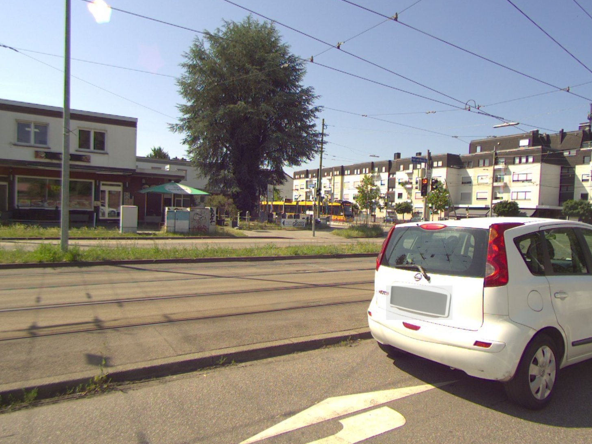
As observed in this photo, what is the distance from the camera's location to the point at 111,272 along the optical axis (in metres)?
8.48

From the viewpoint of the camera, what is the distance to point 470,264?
11.7 ft

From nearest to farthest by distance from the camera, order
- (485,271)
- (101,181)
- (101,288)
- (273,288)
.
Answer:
(485,271), (101,288), (273,288), (101,181)

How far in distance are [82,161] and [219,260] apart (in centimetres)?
1833

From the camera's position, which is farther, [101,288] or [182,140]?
[182,140]

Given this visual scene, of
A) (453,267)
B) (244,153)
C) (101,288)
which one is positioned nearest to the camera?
(453,267)

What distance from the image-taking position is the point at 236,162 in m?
38.1

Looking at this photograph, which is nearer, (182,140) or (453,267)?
(453,267)

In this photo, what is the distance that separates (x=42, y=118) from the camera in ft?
76.1

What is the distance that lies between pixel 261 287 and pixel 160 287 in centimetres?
188

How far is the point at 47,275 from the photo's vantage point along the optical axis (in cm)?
776

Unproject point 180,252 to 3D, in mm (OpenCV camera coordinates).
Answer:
(-3193, 818, 10863)

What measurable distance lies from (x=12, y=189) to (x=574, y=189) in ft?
241

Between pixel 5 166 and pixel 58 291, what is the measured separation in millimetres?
22748

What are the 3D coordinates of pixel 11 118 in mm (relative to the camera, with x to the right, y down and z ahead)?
(-16543, -5782, 22354)

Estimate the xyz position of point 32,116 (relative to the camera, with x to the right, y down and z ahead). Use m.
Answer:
(-15.67, -5.98, 22.91)

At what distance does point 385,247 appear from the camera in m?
4.26

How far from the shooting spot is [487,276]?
3.36m

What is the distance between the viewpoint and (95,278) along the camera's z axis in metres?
7.66

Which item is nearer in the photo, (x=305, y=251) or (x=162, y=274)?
(x=162, y=274)

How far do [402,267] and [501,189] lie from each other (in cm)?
7231

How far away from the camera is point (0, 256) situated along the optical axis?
8723mm

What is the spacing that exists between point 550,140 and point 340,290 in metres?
74.3
